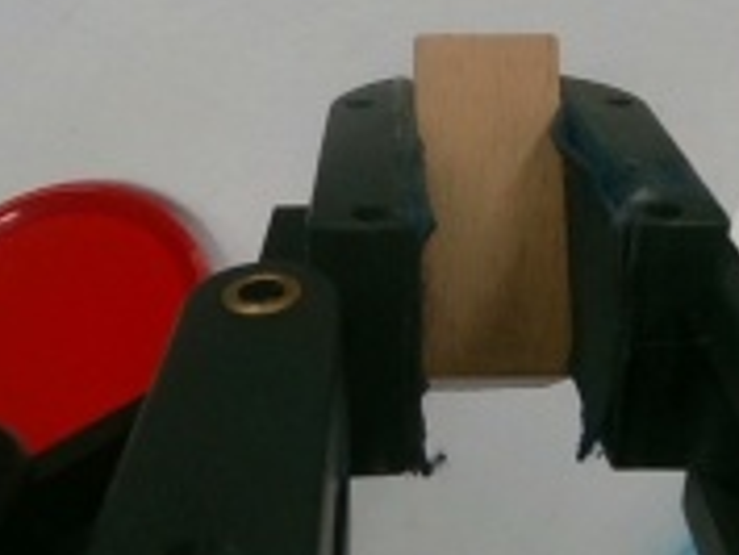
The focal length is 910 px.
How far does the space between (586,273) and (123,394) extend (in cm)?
13.2

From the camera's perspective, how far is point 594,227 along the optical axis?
8.9 cm

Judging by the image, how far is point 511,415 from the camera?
0.643 ft

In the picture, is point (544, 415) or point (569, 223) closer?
point (569, 223)

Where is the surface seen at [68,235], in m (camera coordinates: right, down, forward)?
(-0.071, -0.010, 0.220)

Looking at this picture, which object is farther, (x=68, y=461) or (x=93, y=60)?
(x=93, y=60)

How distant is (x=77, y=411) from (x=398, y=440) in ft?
0.427

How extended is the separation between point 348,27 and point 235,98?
3.7 cm

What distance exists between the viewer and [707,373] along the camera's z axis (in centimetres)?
8.3

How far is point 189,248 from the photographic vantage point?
0.690 feet

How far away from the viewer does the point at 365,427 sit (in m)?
0.088

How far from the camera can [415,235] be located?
0.082 metres

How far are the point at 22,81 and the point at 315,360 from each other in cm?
21.9

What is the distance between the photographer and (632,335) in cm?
8.4

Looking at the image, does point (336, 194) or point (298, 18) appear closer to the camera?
point (336, 194)

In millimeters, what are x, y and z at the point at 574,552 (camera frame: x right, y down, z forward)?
(41, 55, 183)

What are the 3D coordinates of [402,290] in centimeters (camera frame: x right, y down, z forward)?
(0.3, 0.1, 8.3)

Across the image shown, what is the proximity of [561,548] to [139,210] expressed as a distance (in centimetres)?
12.1

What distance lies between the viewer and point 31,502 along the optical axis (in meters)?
0.066

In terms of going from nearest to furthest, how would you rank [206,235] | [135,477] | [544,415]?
[135,477] → [544,415] → [206,235]

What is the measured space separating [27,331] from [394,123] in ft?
0.458

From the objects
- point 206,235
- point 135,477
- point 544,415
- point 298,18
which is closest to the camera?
point 135,477

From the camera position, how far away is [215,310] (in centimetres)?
7.6
